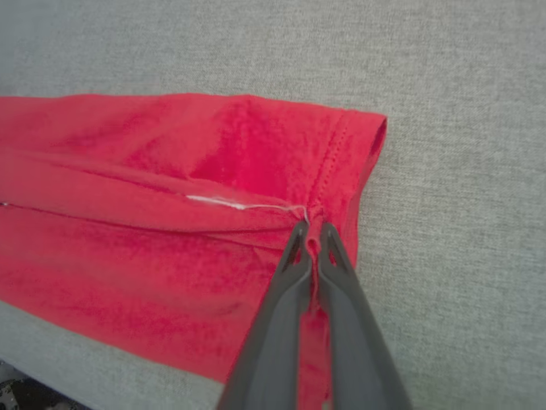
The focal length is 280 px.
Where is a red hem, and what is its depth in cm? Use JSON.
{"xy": [358, 154], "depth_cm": 11.5}
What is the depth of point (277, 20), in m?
0.160
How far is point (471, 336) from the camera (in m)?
0.107
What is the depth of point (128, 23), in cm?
18.7
